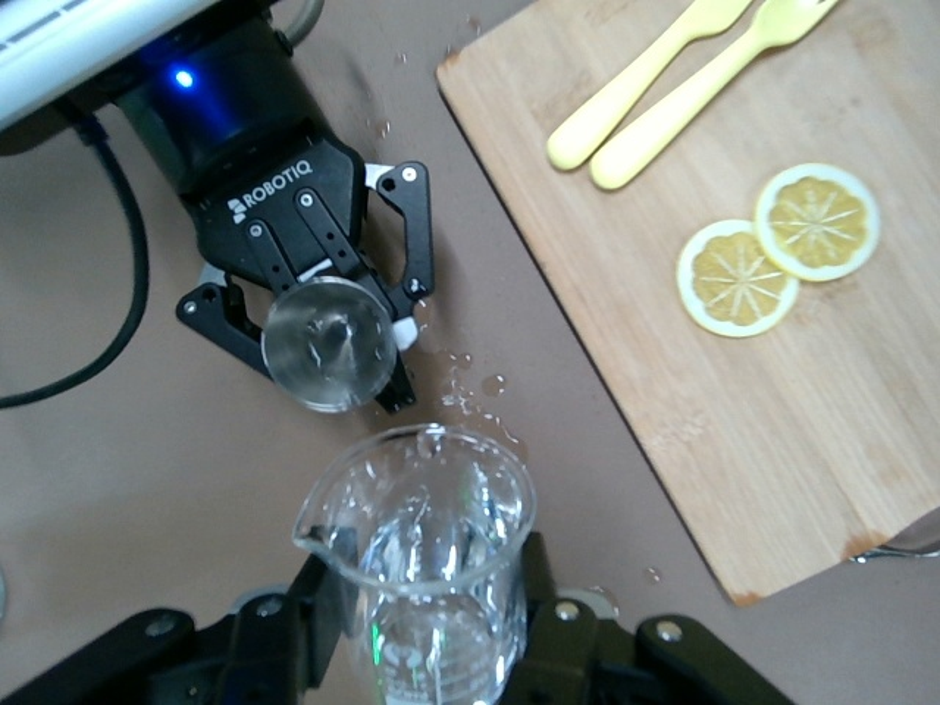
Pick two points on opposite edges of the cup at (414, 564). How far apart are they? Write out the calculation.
True span ≈ 4.7 cm
Opposite edges: (328, 564), (520, 564)
Span in pixels = 520 − 328 = 192 px
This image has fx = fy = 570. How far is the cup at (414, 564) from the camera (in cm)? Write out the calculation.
Distance = focal length × true span ÷ span in pixels = 570 × 4.7 ÷ 192 = 14.0 cm
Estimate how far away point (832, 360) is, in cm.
27.9
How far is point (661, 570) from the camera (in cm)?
30.7
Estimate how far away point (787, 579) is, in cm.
28.1
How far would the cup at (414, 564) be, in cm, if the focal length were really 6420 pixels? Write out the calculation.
Distance = focal length × true span ÷ span in pixels = 6420 × 4.7 ÷ 192 = 157.2 cm
